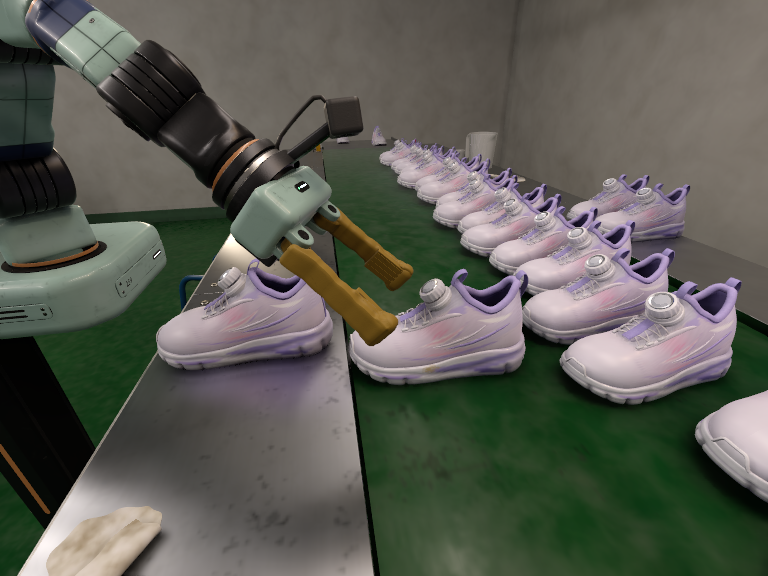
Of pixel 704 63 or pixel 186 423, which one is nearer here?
pixel 186 423

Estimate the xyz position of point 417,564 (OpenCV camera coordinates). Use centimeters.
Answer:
(2.4, 20.0, 26.6)

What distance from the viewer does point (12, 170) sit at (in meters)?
0.434

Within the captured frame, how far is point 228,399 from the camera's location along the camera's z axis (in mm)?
410

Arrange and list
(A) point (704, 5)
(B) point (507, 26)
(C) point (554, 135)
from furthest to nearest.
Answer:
(B) point (507, 26)
(C) point (554, 135)
(A) point (704, 5)

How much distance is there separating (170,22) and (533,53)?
3.055 meters

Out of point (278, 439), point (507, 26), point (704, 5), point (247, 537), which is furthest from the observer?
point (507, 26)

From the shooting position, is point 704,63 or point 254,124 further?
point 254,124

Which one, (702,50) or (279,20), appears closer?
(702,50)

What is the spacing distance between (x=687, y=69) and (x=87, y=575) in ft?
9.038

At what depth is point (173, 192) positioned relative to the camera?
3586mm

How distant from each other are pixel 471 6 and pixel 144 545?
13.697 feet

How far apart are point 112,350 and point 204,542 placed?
1.933 meters

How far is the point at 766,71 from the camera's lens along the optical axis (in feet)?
5.143

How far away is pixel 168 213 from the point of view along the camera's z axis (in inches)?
143.90

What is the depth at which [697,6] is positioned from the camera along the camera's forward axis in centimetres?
182.0

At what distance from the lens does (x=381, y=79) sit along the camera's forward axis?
3439mm

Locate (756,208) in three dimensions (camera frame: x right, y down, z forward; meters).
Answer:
(1.674, -0.357, 1.651)

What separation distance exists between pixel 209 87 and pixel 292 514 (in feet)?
12.575

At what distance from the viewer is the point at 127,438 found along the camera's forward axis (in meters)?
0.365

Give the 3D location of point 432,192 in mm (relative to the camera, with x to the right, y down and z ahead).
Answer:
(146, -287, 1106)

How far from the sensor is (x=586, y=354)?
0.403 m

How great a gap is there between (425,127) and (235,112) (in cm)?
180.9
